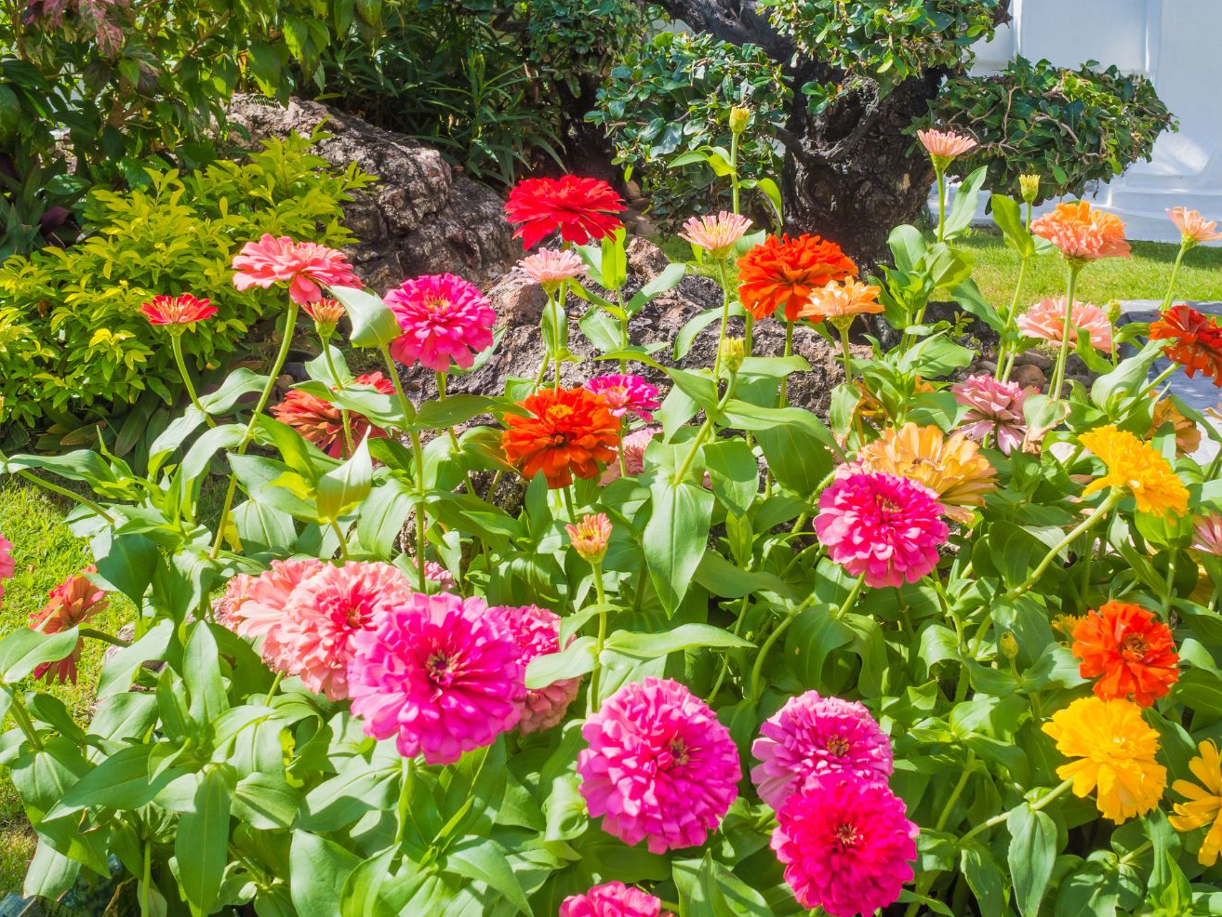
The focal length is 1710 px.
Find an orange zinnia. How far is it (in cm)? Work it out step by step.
Pixel: (563, 435)
Edge pixels: (501, 445), (619, 426)
Size in the image = √((619 - 501)² + (445 - 426)²) = 120 px
True size ≈ 7.3 cm
Depth = focal length × true size / size in the image = 1710 × 7.3 / 120 = 104.0 cm
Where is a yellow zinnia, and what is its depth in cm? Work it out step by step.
Pixel: (935, 465)
Edge pixels: (869, 443), (992, 487)
Size in the image = √((992 - 869)² + (487 - 443)²) = 131 px
True size ≈ 8.3 cm
Depth = focal length × true size / size in the image = 1710 × 8.3 / 131 = 108.3 cm
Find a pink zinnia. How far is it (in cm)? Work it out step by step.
Pixel: (657, 765)
Edge pixels: (628, 684), (687, 846)
Size in the image = √((687 - 628)² + (846 - 684)²) = 172 px
True size ≈ 9.3 cm
Depth = focal length × true size / size in the image = 1710 × 9.3 / 172 = 92.5 cm
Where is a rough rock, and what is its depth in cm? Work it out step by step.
Pixel: (397, 200)
Edge pixels: (236, 96), (504, 269)
Size in the image = √((504 - 236)² + (269 - 96)²) = 319 px
True size ≈ 47.6 cm
Depth = focal length × true size / size in the image = 1710 × 47.6 / 319 = 255.2 cm
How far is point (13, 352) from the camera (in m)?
2.04
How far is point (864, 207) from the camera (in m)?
2.39
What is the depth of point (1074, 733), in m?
0.99
